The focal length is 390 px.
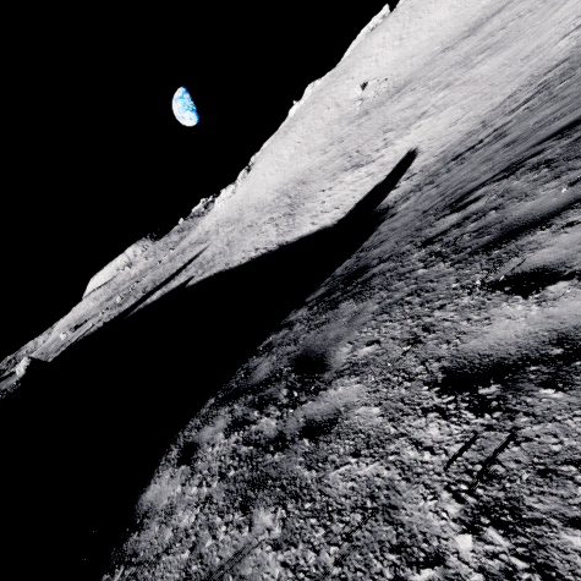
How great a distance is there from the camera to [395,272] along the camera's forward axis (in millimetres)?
6120

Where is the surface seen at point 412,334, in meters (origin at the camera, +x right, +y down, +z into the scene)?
(1.09, 0.40, 3.65)

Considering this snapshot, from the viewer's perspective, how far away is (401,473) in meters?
2.32

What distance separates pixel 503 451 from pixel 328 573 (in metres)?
1.07

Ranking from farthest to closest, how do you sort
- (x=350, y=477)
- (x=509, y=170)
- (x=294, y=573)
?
1. (x=509, y=170)
2. (x=350, y=477)
3. (x=294, y=573)

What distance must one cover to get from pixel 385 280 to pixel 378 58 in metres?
73.1

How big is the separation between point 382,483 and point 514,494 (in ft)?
2.43

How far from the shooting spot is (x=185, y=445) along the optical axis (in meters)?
5.18

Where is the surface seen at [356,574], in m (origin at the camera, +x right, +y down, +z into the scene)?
(0.31, 1.38, 1.94)

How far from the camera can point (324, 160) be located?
176 feet

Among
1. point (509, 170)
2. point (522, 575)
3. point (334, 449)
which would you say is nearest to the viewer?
point (522, 575)

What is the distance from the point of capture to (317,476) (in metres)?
2.79

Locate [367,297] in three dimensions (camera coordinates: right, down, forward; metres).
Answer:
(1.10, 0.10, 5.81)

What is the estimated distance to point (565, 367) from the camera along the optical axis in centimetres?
222

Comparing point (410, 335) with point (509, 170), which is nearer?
point (410, 335)

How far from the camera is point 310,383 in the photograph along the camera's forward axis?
424cm

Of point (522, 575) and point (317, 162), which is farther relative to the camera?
point (317, 162)

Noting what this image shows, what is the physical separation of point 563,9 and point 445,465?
3572cm

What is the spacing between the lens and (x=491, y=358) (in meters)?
2.67

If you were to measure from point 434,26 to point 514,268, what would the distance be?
70391 mm

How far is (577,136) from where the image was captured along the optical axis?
5.87 m

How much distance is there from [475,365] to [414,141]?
34.6 meters

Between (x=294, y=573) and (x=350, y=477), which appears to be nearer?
(x=294, y=573)
